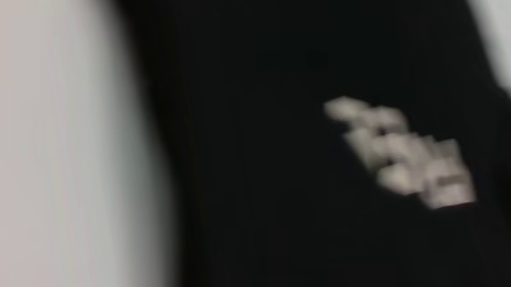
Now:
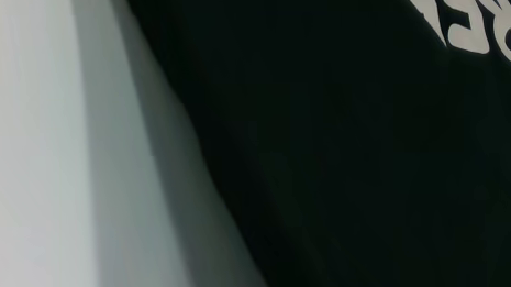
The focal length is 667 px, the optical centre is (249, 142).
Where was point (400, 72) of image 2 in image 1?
[353, 196]
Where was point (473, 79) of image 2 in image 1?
[410, 213]
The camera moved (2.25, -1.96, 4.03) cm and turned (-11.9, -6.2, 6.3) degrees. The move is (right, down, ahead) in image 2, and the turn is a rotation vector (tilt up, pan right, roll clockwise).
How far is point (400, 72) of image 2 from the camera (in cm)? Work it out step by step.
In image 1: (353, 196)
Lens distortion: small
With the camera's turn undone = (353, 196) rotated by (11.9, 6.2, -6.3) degrees = (427, 40)
Disparity in y = 40 - 72 = -32 px
Pixels from centre = 40 - 142 = -102 px
Depth = (focal length · move down - pixels from centre · move ahead) / disparity = (667 · (-1.96) - (-102) · 4.03) / (-32) = (-1307.32 - (-411.06)) / (-32) = -896.26 / (-32) = 28.0 cm
